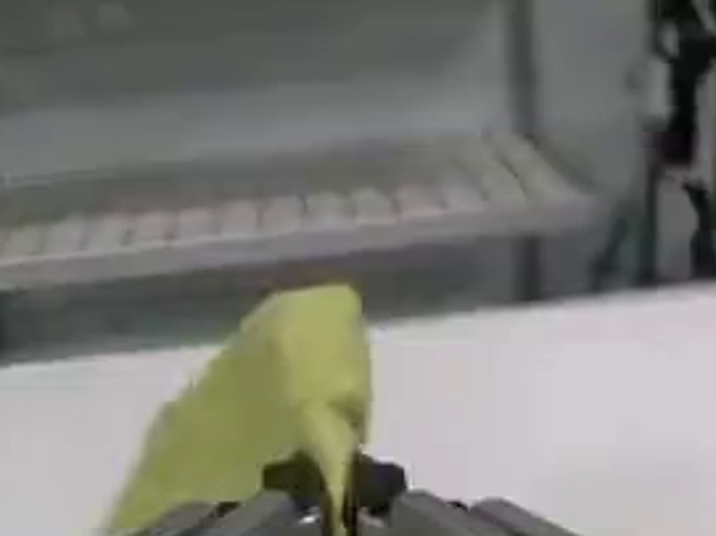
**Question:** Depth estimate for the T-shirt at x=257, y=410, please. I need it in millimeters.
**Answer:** 223 mm

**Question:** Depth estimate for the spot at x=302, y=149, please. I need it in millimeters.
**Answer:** 1434 mm

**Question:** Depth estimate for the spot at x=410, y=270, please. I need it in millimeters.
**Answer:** 1498 mm

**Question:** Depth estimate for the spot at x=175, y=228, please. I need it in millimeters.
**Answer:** 1127 mm

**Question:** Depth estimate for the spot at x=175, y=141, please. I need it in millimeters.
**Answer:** 1405 mm

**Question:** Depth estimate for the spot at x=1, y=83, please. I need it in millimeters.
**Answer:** 1339 mm

